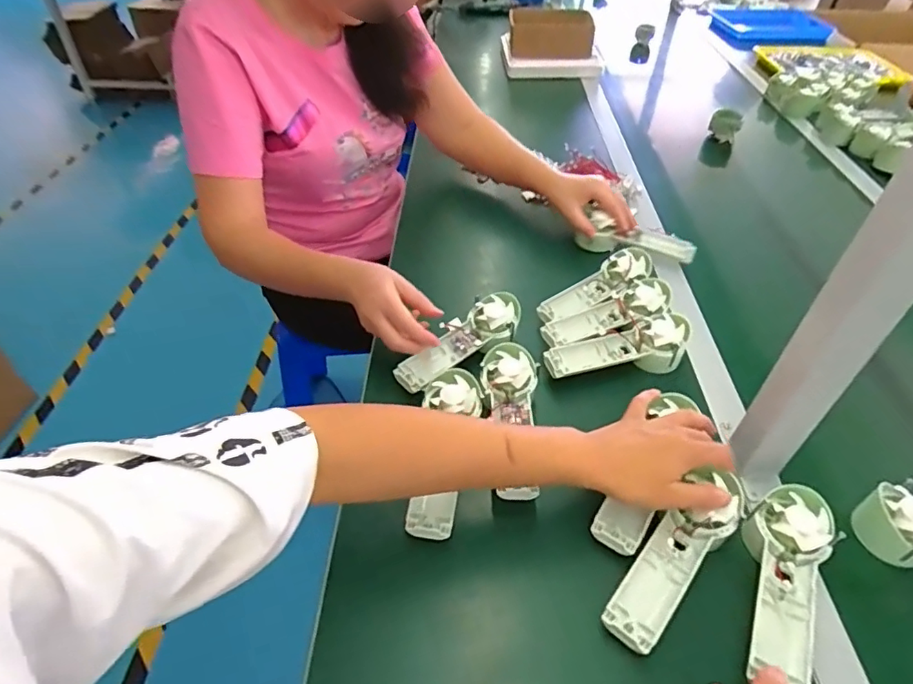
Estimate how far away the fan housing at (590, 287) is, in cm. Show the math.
Opposite edges: (538, 317), (649, 255)
Actual size ≈ 17.2 cm
Size in pixels = sqrt((649 - 538)^2 + (317 - 255)^2) = 127 px
Focal length ≈ 540 px
Depth = focal length * actual size / size in pixels = 540 * 17.2 / 127 = 73.1 cm
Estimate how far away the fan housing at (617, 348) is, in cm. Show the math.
Opposite edges: (550, 376), (690, 333)
Actual size ≈ 17.5 cm
Size in pixels = sqrt((690 - 550)^2 + (376 - 333)^2) = 146 px
Depth = focal length * actual size / size in pixels = 540 * 17.5 / 146 = 64.7 cm
